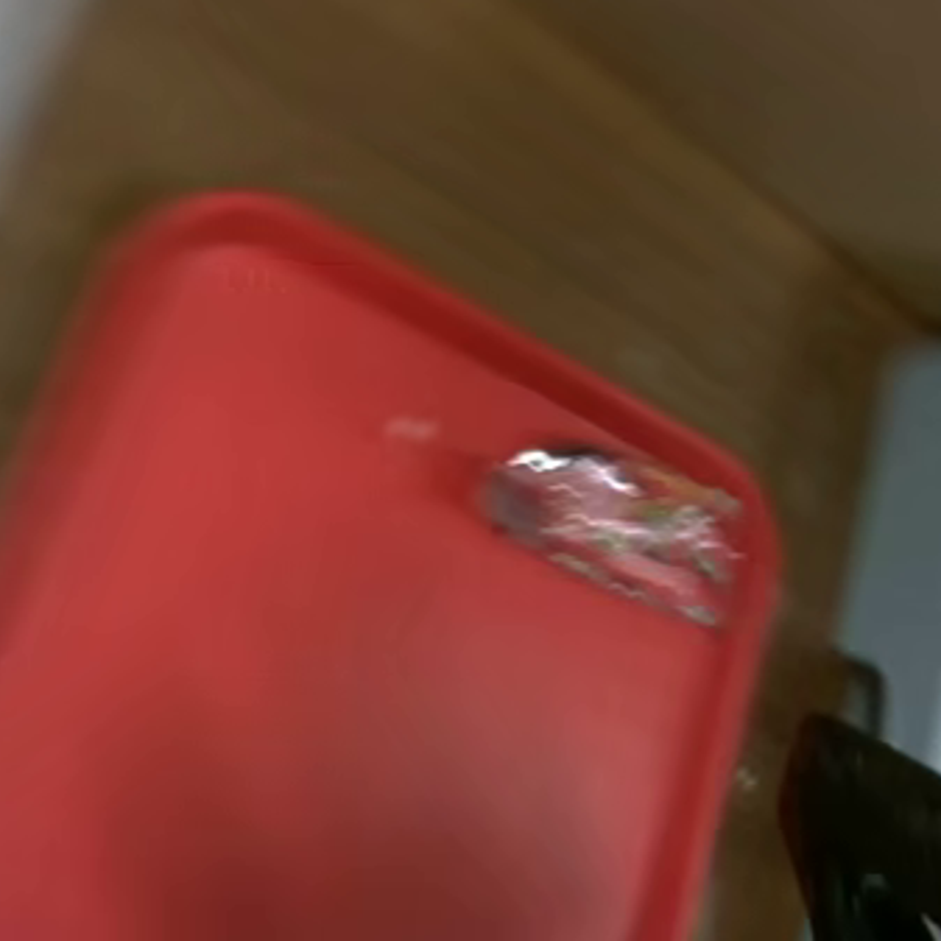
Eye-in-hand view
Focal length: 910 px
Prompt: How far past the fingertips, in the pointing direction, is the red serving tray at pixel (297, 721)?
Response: roughly 16.2 cm

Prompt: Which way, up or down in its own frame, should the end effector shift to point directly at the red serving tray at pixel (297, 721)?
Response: down

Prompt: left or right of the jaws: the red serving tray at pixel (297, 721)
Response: left

